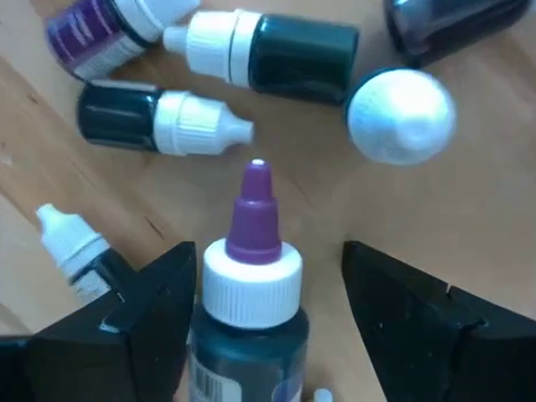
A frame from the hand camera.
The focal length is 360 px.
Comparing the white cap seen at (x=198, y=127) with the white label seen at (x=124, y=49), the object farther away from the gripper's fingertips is the white label.
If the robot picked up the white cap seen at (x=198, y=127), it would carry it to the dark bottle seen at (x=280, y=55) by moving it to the right in the frame.
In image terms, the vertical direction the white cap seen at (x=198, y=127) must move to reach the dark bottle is up.
